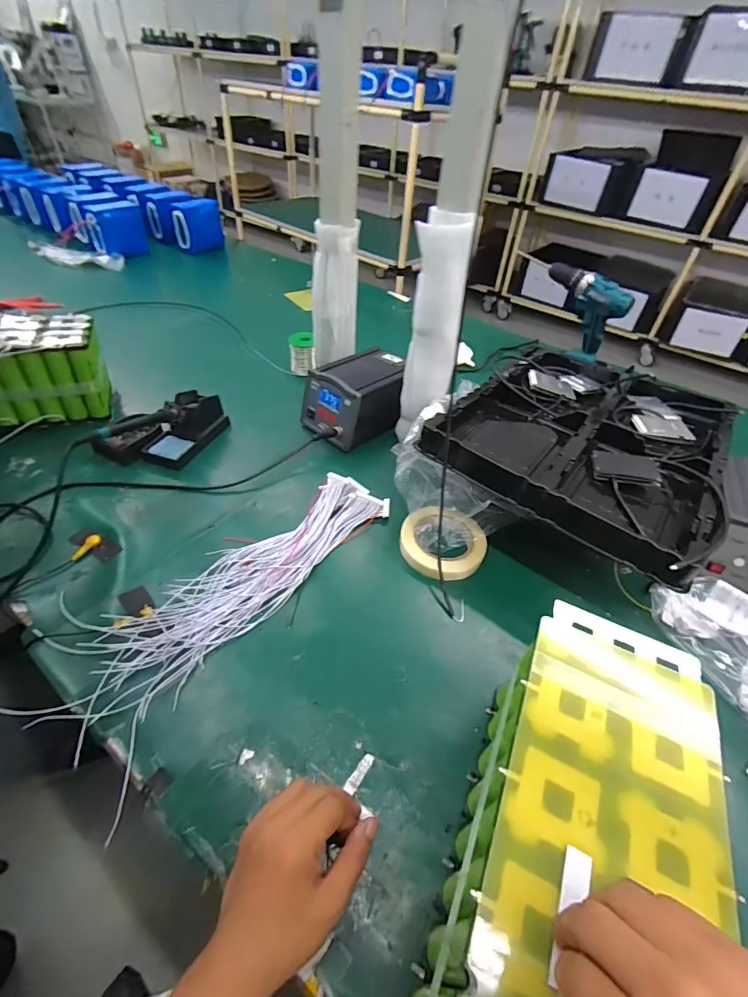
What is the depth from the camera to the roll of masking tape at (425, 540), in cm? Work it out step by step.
Edge pixels: (399, 544), (487, 544)
True span parallel to the image plane ≈ 12.4 cm
Apparent span = 487 - 399 = 88 px
Focal length ≈ 430 px
Depth = focal length * true span / apparent span = 430 * 12.4 / 88 = 60.6 cm
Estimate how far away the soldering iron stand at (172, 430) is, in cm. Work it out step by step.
Edge pixels: (96, 453), (219, 397)
True span parallel to the image plane ≈ 22.9 cm
Apparent span = sqrt((219 - 96)^2 + (453 - 397)^2) = 135 px
Depth = focal length * true span / apparent span = 430 * 22.9 / 135 = 72.9 cm
